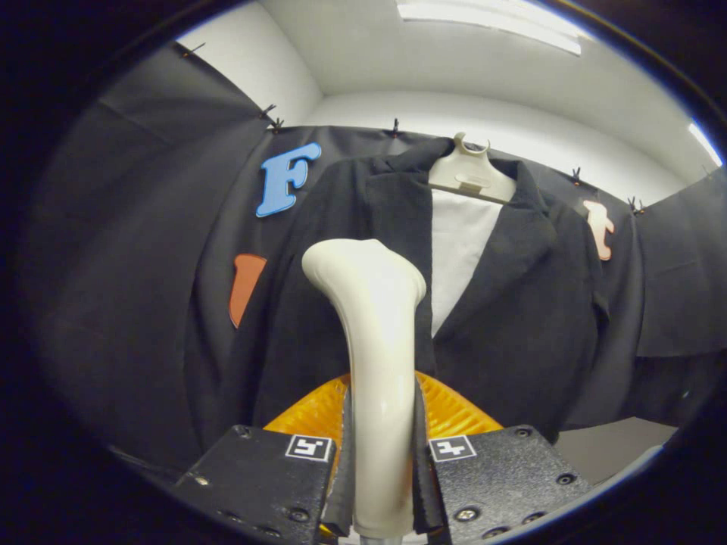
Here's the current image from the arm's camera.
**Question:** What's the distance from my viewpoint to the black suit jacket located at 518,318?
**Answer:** 7.7 in.

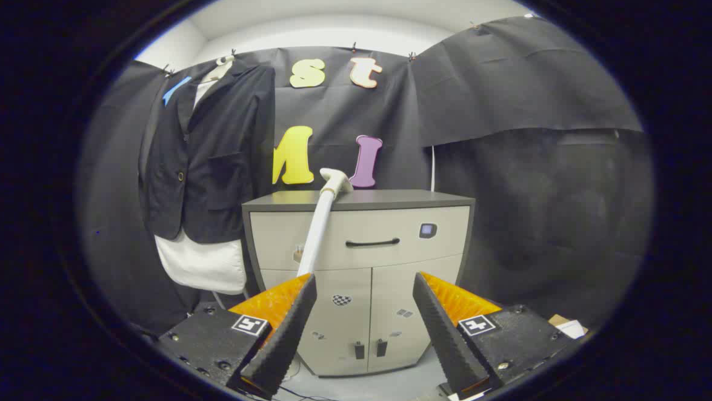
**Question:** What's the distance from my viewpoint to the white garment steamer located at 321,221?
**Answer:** 12.8 in.

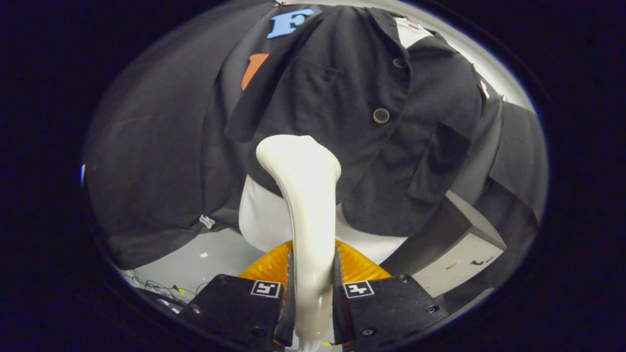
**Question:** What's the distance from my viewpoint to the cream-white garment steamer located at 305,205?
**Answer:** 5.0 in.

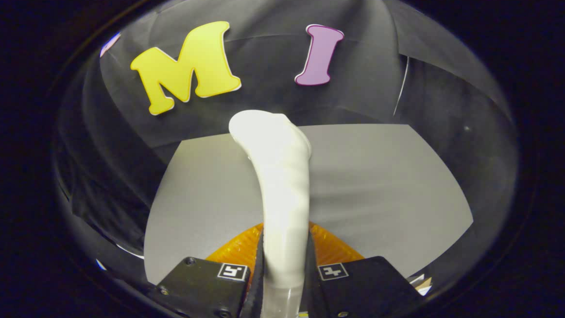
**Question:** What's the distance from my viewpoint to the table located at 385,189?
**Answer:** 7.8 in.

